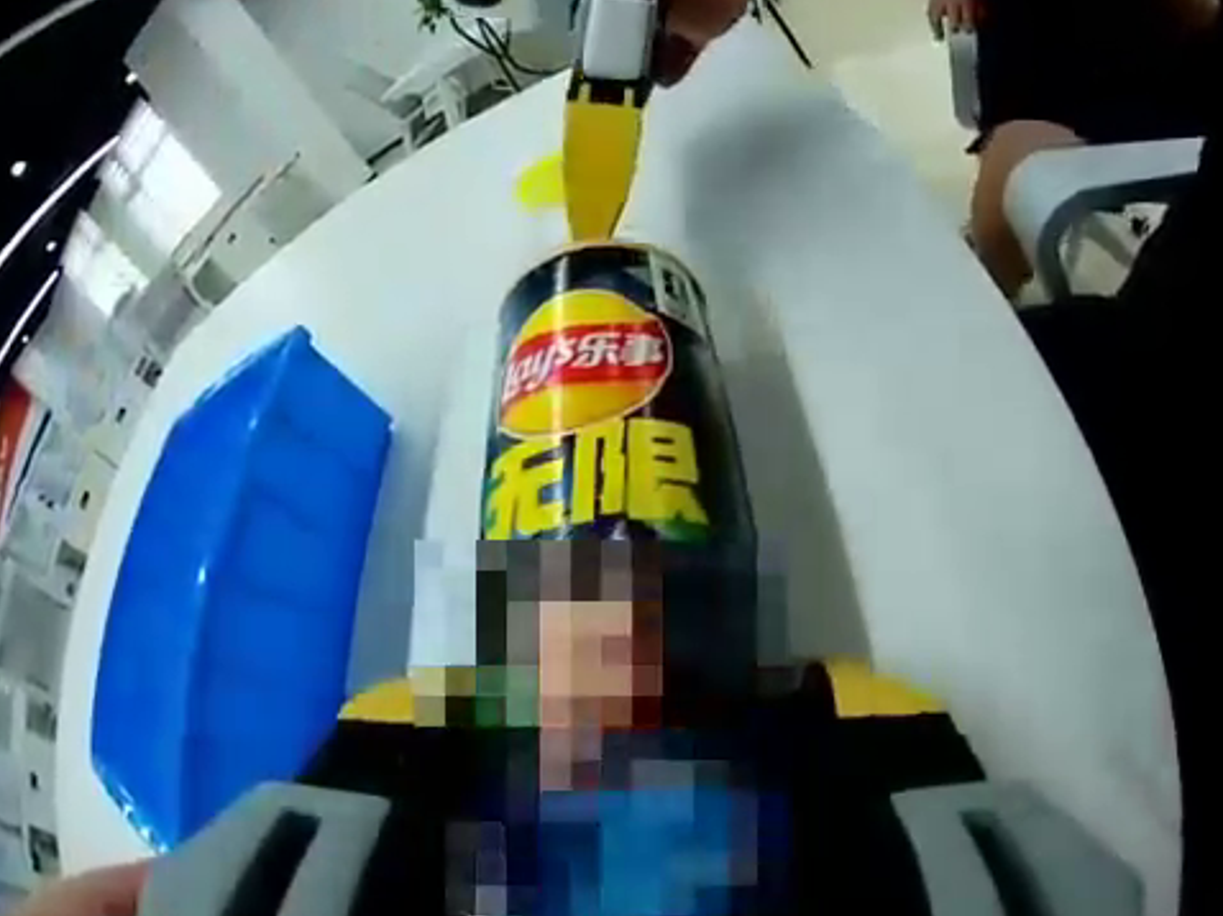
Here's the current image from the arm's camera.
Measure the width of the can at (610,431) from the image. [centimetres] 5.6 cm
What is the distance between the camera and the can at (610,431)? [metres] 0.108 m
